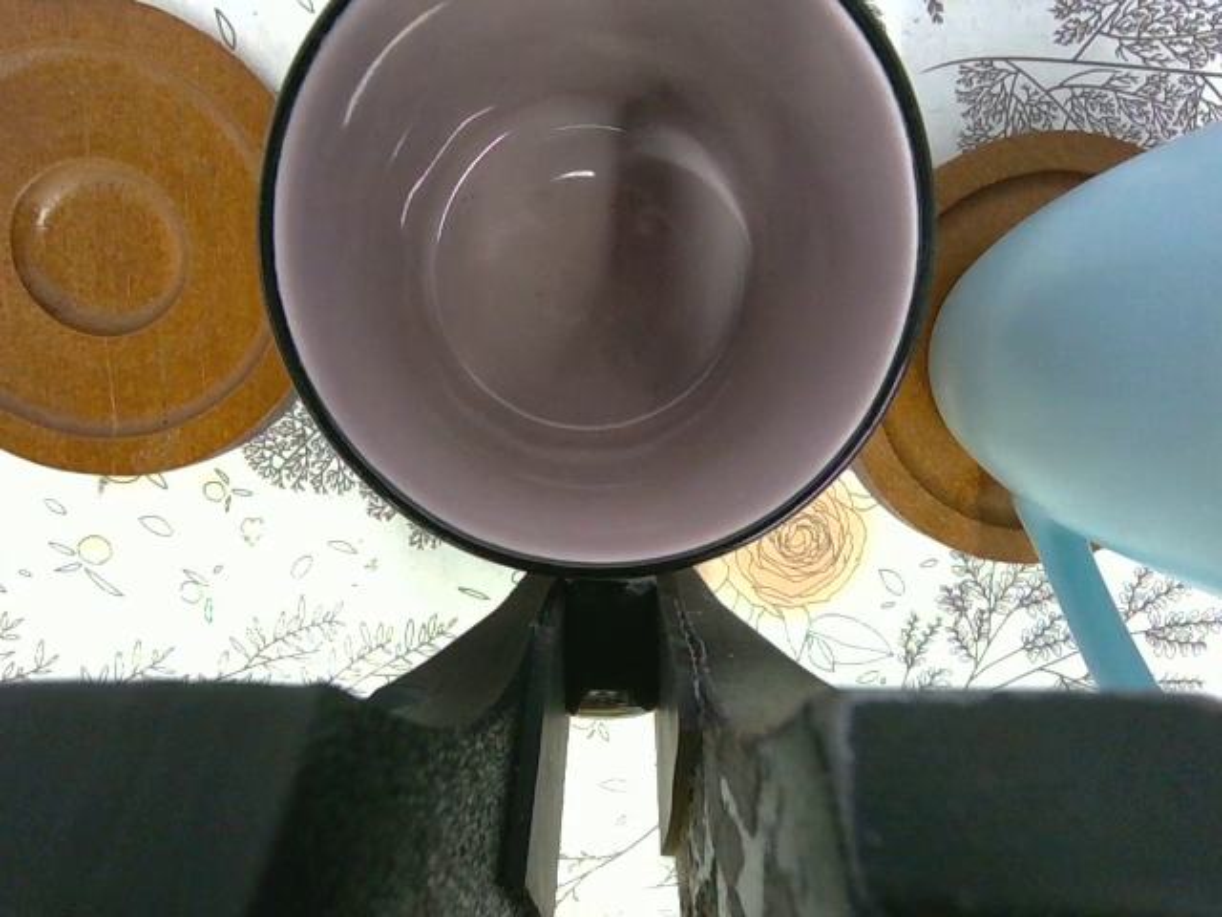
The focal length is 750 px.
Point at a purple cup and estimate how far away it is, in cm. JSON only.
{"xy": [590, 268], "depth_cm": 14.6}
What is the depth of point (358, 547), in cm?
19.8
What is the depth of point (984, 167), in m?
0.182
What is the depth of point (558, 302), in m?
0.147
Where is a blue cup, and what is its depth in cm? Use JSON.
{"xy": [1096, 363], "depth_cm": 11.2}
